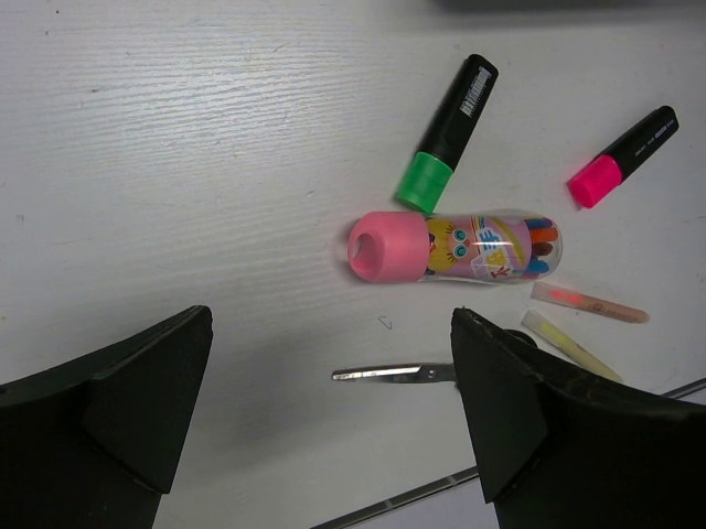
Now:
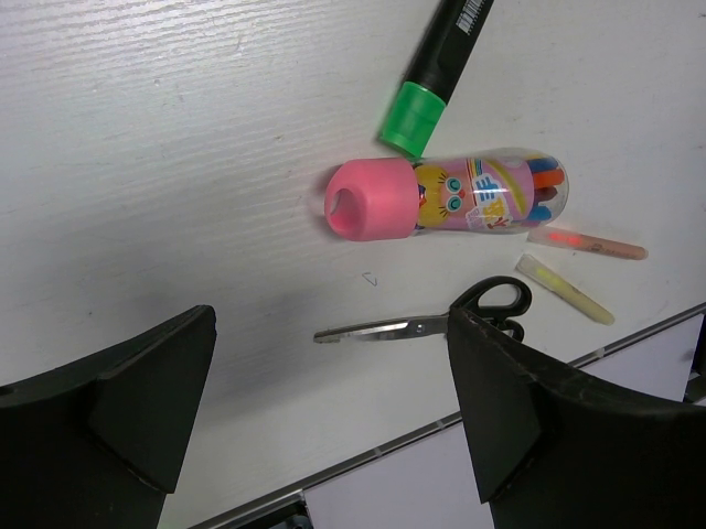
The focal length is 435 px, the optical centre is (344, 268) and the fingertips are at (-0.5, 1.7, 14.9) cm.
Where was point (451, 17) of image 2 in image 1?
[455, 103]
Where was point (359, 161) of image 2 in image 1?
[378, 212]
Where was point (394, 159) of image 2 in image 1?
[408, 212]
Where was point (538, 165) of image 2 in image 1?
[534, 224]
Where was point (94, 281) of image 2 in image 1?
[145, 304]
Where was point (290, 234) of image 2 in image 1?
[316, 275]
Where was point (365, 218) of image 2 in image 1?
[382, 259]
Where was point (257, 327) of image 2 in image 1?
[281, 361]
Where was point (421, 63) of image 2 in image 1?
[432, 137]
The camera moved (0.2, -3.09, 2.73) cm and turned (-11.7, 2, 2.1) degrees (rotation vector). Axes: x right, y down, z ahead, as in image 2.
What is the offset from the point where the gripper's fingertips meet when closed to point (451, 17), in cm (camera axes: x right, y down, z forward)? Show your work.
Same point in image 1: (455, 103)
Lens distortion: small
With the camera's turn undone = (455, 103) rotated by (11.7, -2, -2.1) degrees = (442, -11)
Parallax in y = -11 - 17 = -28 px
Pixels from centre = -11 - 268 = -279 px
Depth = (focal length × move down - pixels from centre × move ahead) / parallax = (435 × (-3.09) - (-279) × 2.73) / (-28) = (-1344.15 - (-761.67)) / (-28) = -582.48 / (-28) = 20.8 cm
Right of the camera ≈ 5.1 cm
Down from the camera ≈ -12.2 cm
From the fingertips = (right, down, depth) - fingertips = (5.1, -12.2, 20.8) - (-0.5, 1.7, 14.9) = (5.6, -13.9, 5.9) cm
Between the fingers? no
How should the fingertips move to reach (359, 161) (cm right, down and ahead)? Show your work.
Same point in image 1: (378, 212)
Lens distortion: small
With the camera's turn undone = (378, 212) rotated by (11.7, -2, -2.1) degrees = (360, 117)
Parallax in y = 117 - 161 = -44 px
Pixels from centre = 117 - 268 = -151 px
Depth = (focal length × move down - pixels from centre × move ahead) / parallax = (435 × (-3.09) - (-151) × 2.73) / (-44) = (-1344.15 - (-412.23)) / (-44) = -931.92 / (-44) = 21.2 cm
Right of the camera = (x - centre x) × depth / focal length = (359 - 344) × 21.2 / 435 = 0.7 cm
Down from the camera = (y - centre y) × depth / focal length = (161 - 268) × 21.2 / 435 = -5.2 cm
From the fingertips = (right, down, depth) - fingertips = (0.7, -5.2, 21.2) - (-0.5, 1.7, 14.9) = (1.2, -6.9, 6.3) cm
Between the fingers? no
